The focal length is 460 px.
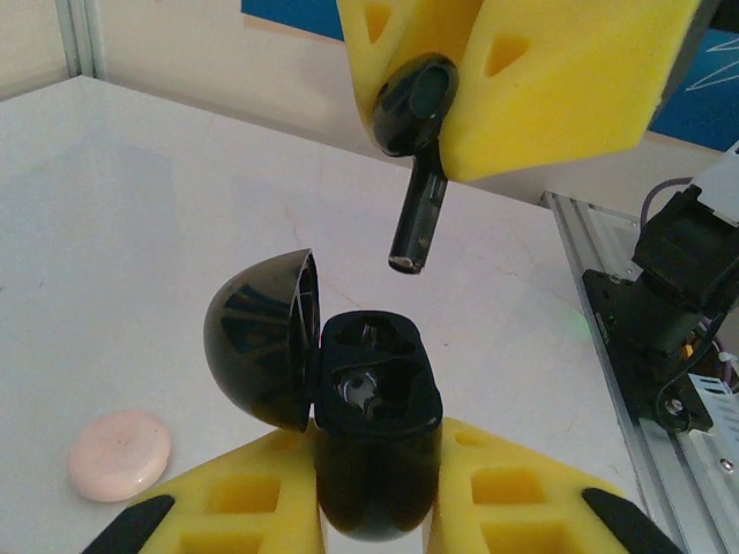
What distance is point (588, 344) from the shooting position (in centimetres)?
42.7

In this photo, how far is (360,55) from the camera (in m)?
0.073

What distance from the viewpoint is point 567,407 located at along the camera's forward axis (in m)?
0.358

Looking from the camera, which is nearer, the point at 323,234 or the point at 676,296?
the point at 676,296

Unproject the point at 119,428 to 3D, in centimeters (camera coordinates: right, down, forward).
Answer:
(-13.7, 8.3, 24.5)

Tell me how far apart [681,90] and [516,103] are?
69.1cm

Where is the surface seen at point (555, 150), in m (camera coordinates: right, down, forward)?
(0.030, -0.020, 0.073)

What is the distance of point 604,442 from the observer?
1.113ft

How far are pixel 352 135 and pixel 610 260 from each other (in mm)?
402

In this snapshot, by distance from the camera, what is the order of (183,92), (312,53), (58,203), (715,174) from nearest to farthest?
(715,174) → (58,203) → (312,53) → (183,92)

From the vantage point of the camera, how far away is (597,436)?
1.120 ft

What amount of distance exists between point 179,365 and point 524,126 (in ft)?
0.980

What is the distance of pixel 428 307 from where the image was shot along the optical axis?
0.416 m

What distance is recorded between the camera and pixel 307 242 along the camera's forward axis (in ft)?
1.483

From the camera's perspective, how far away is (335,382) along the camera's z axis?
7.4 cm

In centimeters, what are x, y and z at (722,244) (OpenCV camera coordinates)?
(26.6, -2.4, 33.9)

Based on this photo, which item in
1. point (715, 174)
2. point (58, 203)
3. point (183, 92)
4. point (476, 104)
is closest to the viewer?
point (476, 104)

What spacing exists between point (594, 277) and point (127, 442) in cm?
47.8

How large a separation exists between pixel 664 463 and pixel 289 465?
371mm

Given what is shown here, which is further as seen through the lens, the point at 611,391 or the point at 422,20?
the point at 611,391

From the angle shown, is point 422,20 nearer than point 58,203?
Yes

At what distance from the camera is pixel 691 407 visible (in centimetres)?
37.6
